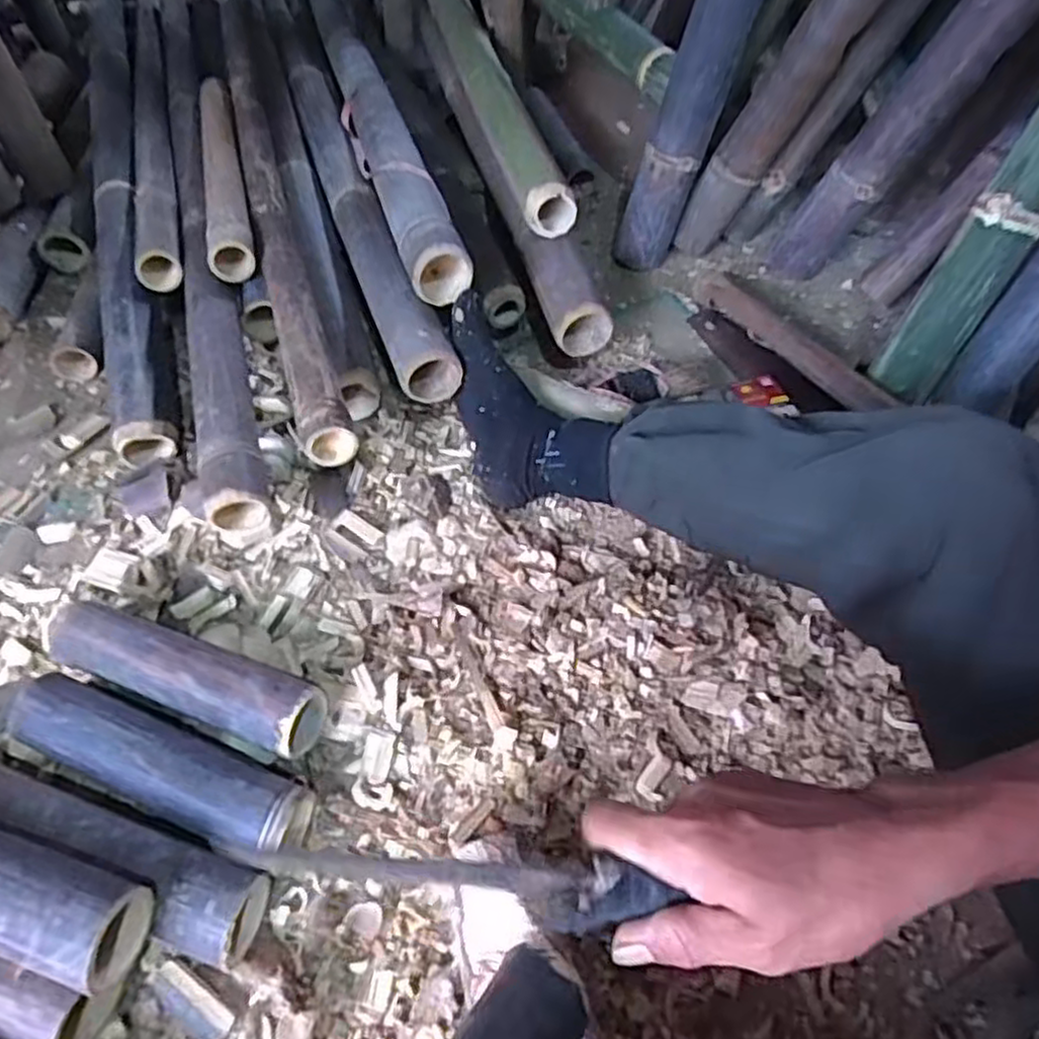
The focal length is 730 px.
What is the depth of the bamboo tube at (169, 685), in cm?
63.3
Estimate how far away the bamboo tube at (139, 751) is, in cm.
58.2
